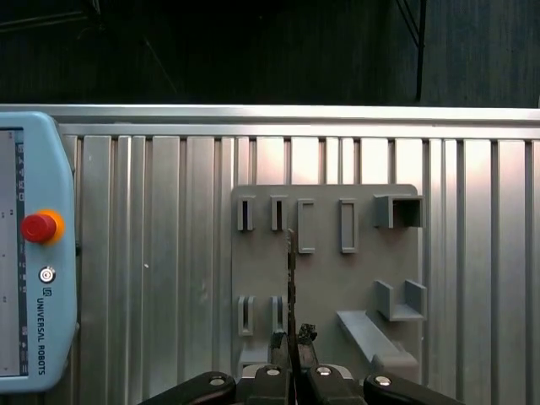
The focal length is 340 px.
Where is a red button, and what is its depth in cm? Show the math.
Pixel: (38, 227)
Edges: (38, 213), (38, 242)
Apparent size = 242 - 213 = 29 px
True size ≈ 2.8 cm
Depth = focal length × true size / apparent size = 340 × 2.8 / 29 = 32.8 cm
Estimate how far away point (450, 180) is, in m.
0.38
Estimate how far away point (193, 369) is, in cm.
37.4
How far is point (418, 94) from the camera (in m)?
1.17
